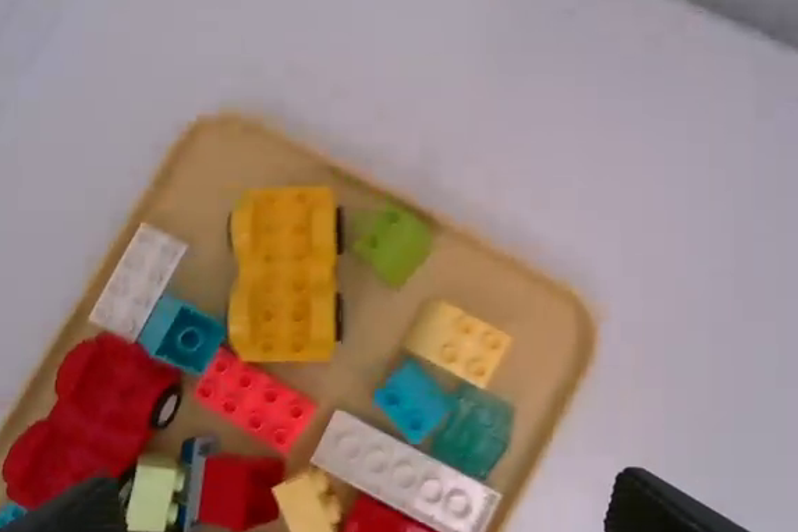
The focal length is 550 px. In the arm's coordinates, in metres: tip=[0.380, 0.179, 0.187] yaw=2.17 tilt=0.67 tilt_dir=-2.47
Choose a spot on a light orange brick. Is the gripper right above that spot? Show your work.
Light orange brick: at (460, 343)
Spot straight below the gripper: (391, 449)
Gap right in the picture ≈ 0.038 m
Gap up in the picture ≈ 0.056 m
Picture right, in the arm's axes = (cos(yaw), sin(yaw)) = (cos(2.17), sin(2.17)) = (-0.564, 0.826)
Picture up, in the arm's axes = (-sin(yaw), cos(yaw)) = (-0.826, -0.564)
Move = gap right * picture right + gap up * picture up = 0.038 * (-0.564, 0.826) + 0.056 * (-0.826, -0.564) = (-0.068, 0.000) m
New position = tip + move = (0.380, 0.179) + (-0.068, 0.000) = (0.312, 0.179) m
Length of the move = sqrt((-0.068)^2 + 0.000^2) = 0.068 m
Lined up (within 0.02 m)? 0.068 >= 0.02, so no
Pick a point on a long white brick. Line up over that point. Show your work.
Long white brick: at (407, 476)
Spot straight below the gripper: (391, 449)
Gap right in the picture ≈ 0.008 m
Gap up in the picture ≈ -0.014 m
Picture right, in the arm's axes = (cos(yaw), sin(yaw)) = (cos(2.17), sin(2.17)) = (-0.564, 0.826)
Picture up, in the arm's axes = (-sin(yaw), cos(yaw)) = (-0.826, -0.564)
Move = gap right * picture right + gap up * picture up = 0.008 * (-0.564, 0.826) + (-0.014) * (-0.826, -0.564) = (0.007, 0.015) m
New position = tip + move = (0.380, 0.179) + (0.007, 0.015) = (0.387, 0.194) m
Length of the move = sqrt(0.007^2 + 0.015^2) = 0.017 m
Lined up before the move (within 0.02 m)? 0.017 < 0.02, so yes
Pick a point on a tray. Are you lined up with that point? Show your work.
Tray: at (560, 330)
Spot straight below the gripper: (391, 449)
Gap right in the picture ≈ 0.098 m
Gap up in the picture ≈ 0.065 m
Picture right, in the arm's axes = (cos(yaw), sin(yaw)) = (cos(2.17), sin(2.17)) = (-0.564, 0.826)
Picture up, in the arm's axes = (-sin(yaw), cos(yaw)) = (-0.826, -0.564)
Move = gap right * picture right + gap up * picture up = 0.098 * (-0.564, 0.826) + 0.065 * (-0.826, -0.564) = (-0.109, 0.044) m
New position = tip + move = (0.380, 0.179) + (-0.109, 0.044) = (0.271, 0.223) m
Length of the move = sqrt((-0.109)^2 + 0.044^2) = 0.118 m
Lined up (within 0.02 m)? 0.118 >= 0.02, so no
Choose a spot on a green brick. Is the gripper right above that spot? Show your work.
Green brick: at (393, 241)
Spot straight below the gripper: (391, 449)
Gap right in the picture ≈ 0.004 m
Gap up in the picture ≈ 0.111 m
Picture right, in the arm's axes = (cos(yaw), sin(yaw)) = (cos(2.17), sin(2.17)) = (-0.564, 0.826)
Picture up, in the arm's axes = (-sin(yaw), cos(yaw)) = (-0.826, -0.564)
Move = gap right * picture right + gap up * picture up = 0.004 * (-0.564, 0.826) + 0.111 * (-0.826, -0.564) = (-0.094, -0.059) m
New position = tip + move = (0.380, 0.179) + (-0.094, -0.059) = (0.286, 0.120) m
Length of the move = sqrt((-0.094)^2 + (-0.059)^2) = 0.111 m
Lined up (within 0.02 m)? 0.111 >= 0.02, so no
